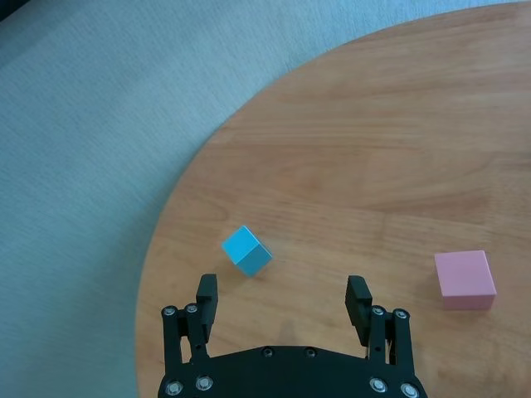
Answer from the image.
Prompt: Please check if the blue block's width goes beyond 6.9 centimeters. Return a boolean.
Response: false

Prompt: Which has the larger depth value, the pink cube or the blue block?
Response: the blue block

